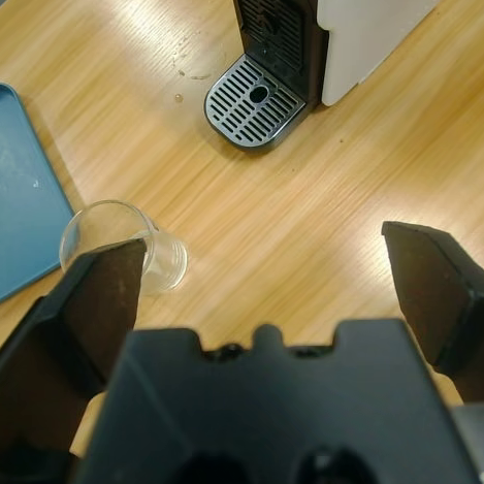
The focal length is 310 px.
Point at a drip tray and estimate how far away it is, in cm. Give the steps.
Location: (252, 107)
Opposite edges: (218, 81), (284, 135)
Apparent size = √((284 − 218)² + (135 − 81)²) = 85 px
Real size ≈ 8.6 cm
Depth = focal length × real size ÷ apparent size = 310 × 8.6 ÷ 85 = 31.4 cm
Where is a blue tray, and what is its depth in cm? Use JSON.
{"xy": [0, 213], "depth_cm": 33.0}
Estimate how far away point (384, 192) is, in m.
0.297
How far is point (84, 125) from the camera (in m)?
0.336
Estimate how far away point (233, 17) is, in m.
0.337
